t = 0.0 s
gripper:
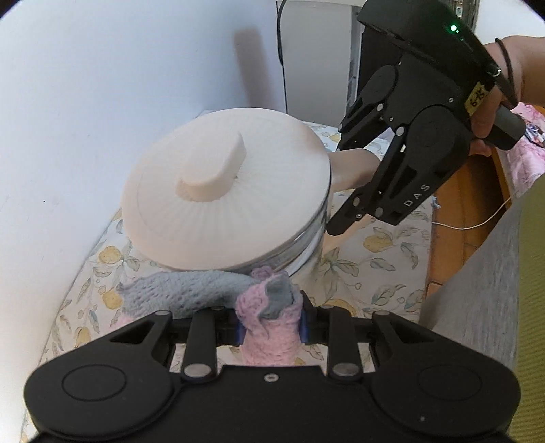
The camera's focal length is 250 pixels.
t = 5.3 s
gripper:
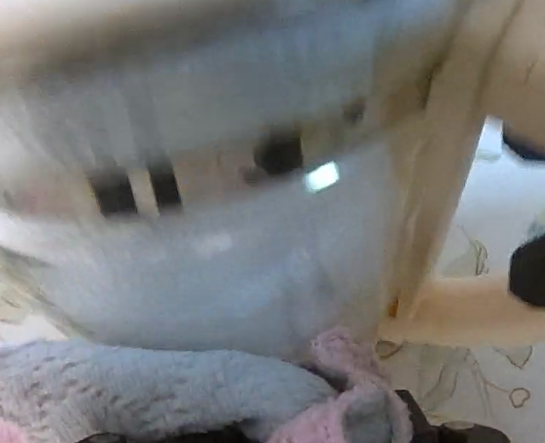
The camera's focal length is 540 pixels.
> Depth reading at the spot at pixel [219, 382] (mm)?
99
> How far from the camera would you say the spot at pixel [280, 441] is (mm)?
96
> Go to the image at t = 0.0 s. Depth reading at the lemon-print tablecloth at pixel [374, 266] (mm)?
268
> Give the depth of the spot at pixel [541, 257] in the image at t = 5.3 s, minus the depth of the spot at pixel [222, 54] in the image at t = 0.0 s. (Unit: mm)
-407
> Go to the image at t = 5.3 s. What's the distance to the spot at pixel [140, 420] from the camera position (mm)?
97
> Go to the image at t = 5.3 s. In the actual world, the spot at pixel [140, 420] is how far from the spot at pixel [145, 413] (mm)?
2
